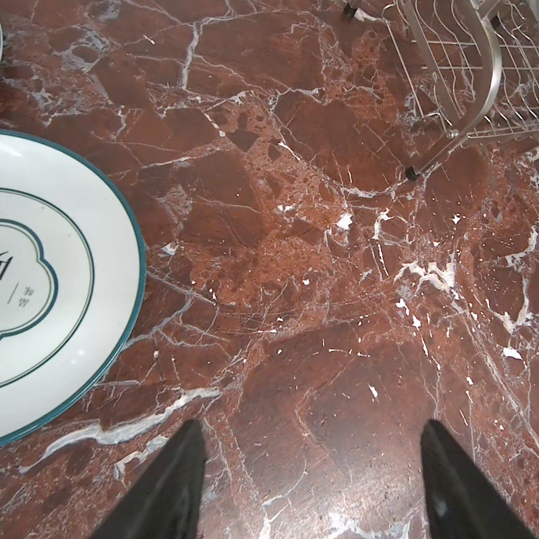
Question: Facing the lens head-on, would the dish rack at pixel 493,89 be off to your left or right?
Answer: left

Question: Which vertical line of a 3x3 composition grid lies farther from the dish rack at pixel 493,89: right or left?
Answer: left

